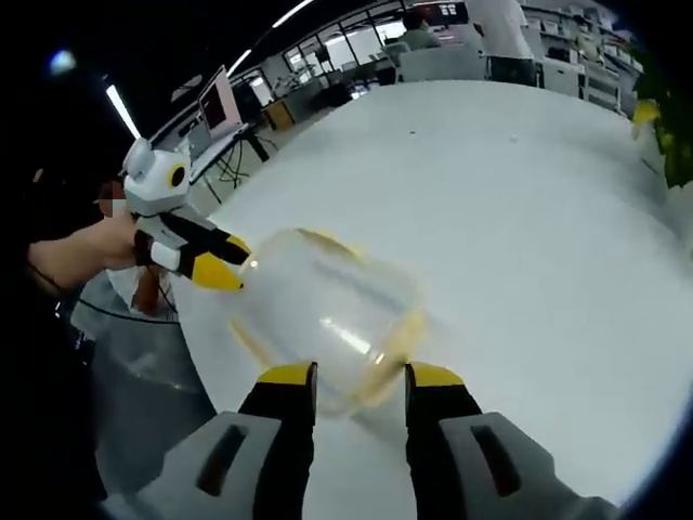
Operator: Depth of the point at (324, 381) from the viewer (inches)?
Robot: 7.7 inches
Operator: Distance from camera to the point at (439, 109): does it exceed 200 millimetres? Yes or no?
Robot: yes
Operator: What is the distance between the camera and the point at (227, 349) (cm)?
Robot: 26.4 centimetres
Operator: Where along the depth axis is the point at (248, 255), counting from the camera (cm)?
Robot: 24.4 centimetres
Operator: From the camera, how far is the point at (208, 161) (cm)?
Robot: 54.4 centimetres
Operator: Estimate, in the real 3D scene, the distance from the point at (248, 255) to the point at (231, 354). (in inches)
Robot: 5.4 inches
